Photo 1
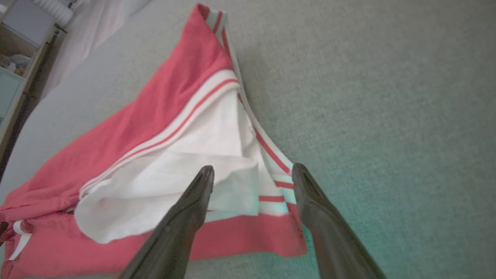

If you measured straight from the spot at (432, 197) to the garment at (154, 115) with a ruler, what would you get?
19.2 cm
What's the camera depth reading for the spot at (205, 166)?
10.2 cm
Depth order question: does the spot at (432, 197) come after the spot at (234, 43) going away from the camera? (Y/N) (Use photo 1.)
N
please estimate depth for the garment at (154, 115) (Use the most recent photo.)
16.3 cm
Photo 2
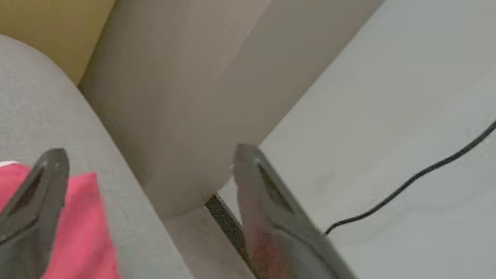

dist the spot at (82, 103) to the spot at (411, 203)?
46.9 cm
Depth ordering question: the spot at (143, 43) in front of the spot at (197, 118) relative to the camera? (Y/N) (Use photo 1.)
N
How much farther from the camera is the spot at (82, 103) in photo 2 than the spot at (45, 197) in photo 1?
15.1 cm
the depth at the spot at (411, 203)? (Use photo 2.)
62.4 cm
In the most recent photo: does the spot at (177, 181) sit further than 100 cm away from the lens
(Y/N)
N
